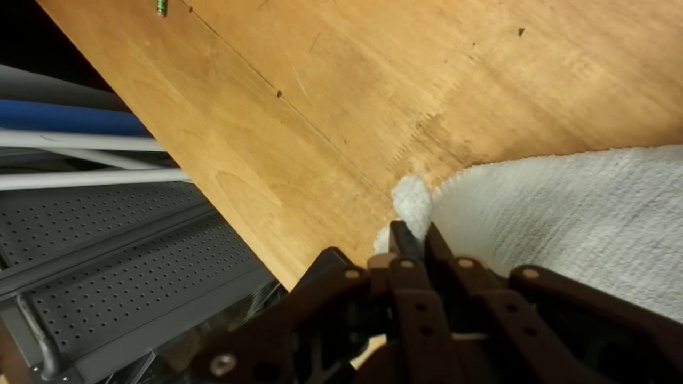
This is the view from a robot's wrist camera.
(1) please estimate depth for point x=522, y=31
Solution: 0.236 meters.
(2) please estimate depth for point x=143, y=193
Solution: 1.122 meters.
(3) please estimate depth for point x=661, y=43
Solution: 0.204 meters.
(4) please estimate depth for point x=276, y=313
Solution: 0.102 meters.
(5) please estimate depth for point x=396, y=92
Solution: 0.286 meters.
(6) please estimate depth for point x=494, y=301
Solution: 0.101 meters.
